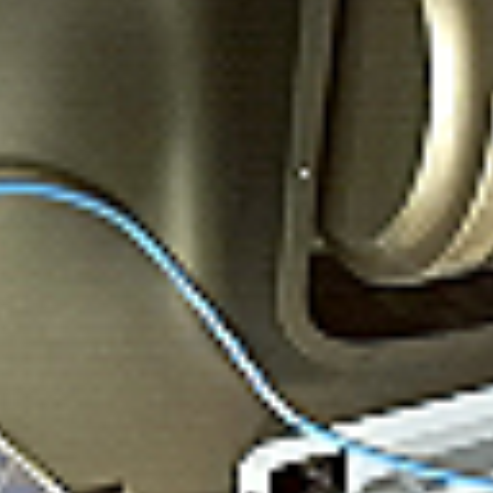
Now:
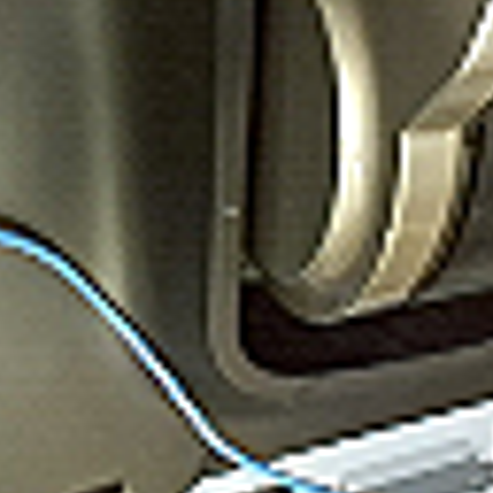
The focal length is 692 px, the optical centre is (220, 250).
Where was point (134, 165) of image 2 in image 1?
[209, 131]
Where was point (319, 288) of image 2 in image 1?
[394, 257]
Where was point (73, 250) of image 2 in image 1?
[142, 211]
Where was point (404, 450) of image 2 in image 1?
[458, 420]
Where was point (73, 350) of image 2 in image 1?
[142, 314]
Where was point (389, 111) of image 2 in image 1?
[482, 72]
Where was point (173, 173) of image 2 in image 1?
[248, 138]
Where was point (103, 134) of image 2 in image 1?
[180, 100]
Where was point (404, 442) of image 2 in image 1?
[458, 412]
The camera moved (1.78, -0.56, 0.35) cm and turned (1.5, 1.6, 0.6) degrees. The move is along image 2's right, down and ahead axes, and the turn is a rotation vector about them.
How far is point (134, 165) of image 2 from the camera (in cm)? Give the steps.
Match in image 1: (209, 131)
Lens distortion: small
Without the rotation = (209, 131) rotated by (-1.5, -1.6, -0.6) degrees = (189, 150)
Disparity in x = 189 - 134 = 55 px
Pixels from centre = 189 - 220 = -31 px
Depth = (focal length * move right - pixels from centre * move ahead) / disparity = (692 * 1.78 - (-31) * 0.35) / 55 = (1231.76 - (-10.85)) / 55 = 1242.61 / 55 = 22.6 cm
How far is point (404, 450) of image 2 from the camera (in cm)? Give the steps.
Match in image 1: (458, 420)
Lens distortion: small
Without the rotation = (458, 420) rotated by (-1.5, -1.6, -0.6) degrees = (440, 435)
Disparity in x = 440 - 404 = 36 px
Pixels from centre = 440 - 220 = 220 px
Depth = (focal length * move right - pixels from centre * move ahead) / disparity = (692 * 1.78 - 220 * 0.35) / 36 = (1231.76 - 77) / 36 = 1154.76 / 36 = 32.1 cm
